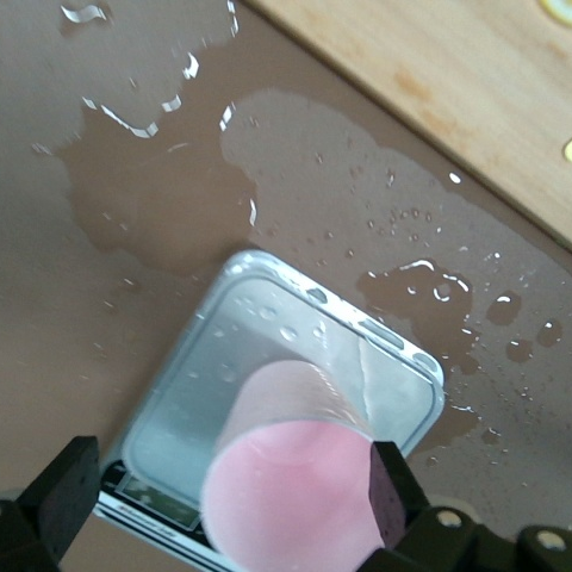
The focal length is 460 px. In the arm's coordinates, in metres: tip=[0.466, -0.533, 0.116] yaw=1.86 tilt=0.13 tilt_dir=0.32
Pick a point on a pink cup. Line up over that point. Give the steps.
Pink cup: at (292, 482)
Where the gripper would land: (238, 436)
Offset right in the picture ≈ 0.022 m
Offset up in the picture ≈ -0.034 m
Picture right, in the arm's axes = (cos(yaw), sin(yaw)) = (cos(1.86), sin(1.86)) = (-0.285, 0.958)
Picture up, in the arm's axes = (-sin(yaw), cos(yaw)) = (-0.958, -0.285)
Move = offset right × picture right + offset up × picture up = 0.022 × (-0.285, 0.958) + (-0.034) × (-0.958, -0.285) = (0.026, 0.031) m
Goal = tip + move = (0.466, -0.533) + (0.026, 0.031) = (0.492, -0.502) m
Distance to move = √(0.026² + 0.031²) = 0.040 m
Lined up to begin with (within 0.02 m)? 0.040 ≥ 0.02, so no
